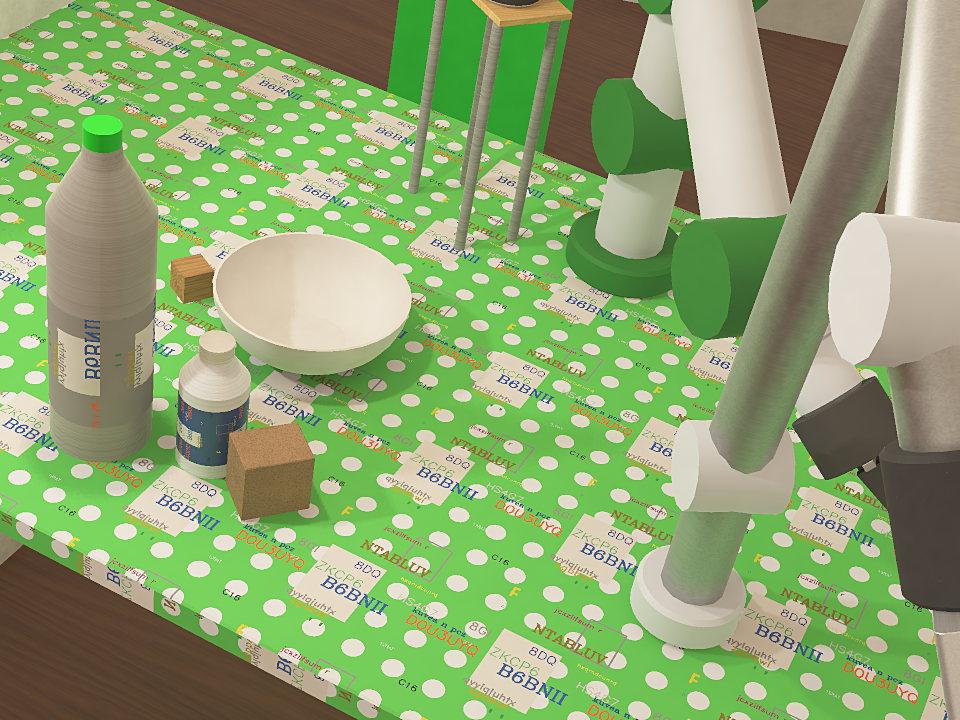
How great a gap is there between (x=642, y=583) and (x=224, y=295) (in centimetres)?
49.8

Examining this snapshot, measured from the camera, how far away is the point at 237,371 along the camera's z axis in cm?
132.1

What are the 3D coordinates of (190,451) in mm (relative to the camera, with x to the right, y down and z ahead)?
(-249, 79, 1351)

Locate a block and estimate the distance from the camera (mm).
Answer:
(191, 278), 1536 mm

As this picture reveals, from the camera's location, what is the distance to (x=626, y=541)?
1.385 meters

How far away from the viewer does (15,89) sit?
181.3 cm

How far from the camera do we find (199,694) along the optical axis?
226.7 centimetres

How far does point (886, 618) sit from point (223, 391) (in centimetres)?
60.0

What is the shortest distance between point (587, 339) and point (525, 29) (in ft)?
4.567

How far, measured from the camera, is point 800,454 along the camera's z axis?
151.5cm

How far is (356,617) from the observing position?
1269 mm

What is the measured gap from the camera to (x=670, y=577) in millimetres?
1288

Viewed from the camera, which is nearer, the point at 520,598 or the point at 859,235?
the point at 859,235

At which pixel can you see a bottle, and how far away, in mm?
[101, 300], 1253 mm

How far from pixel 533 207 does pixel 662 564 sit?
1.926 feet

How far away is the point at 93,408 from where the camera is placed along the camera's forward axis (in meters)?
1.323

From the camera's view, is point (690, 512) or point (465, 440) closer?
point (690, 512)

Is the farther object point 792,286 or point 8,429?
point 8,429

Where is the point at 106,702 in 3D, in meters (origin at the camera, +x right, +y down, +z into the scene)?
(-0.530, 0.486, 2.231)
